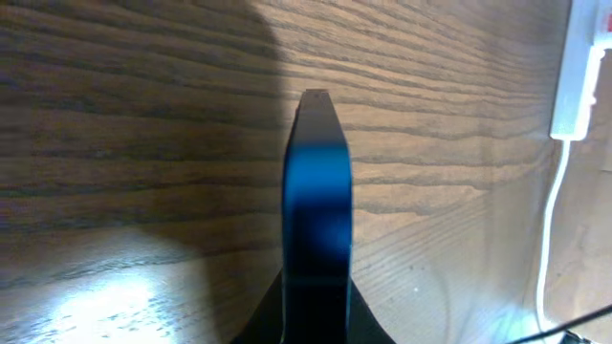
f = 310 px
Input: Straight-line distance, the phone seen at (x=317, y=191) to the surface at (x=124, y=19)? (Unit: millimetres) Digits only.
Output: 75
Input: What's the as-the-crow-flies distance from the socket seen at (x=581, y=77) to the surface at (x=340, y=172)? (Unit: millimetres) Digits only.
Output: 429
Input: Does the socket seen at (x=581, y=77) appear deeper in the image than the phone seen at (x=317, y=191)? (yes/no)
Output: Yes
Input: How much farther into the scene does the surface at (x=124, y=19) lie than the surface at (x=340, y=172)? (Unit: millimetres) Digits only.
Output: 27
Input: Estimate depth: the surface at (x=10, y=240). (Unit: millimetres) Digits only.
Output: 77
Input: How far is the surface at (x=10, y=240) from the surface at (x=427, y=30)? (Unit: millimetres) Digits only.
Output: 201
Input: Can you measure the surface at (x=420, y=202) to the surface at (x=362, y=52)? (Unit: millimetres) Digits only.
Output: 106
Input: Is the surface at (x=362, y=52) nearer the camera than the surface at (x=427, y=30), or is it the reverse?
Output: surface at (x=362, y=52)
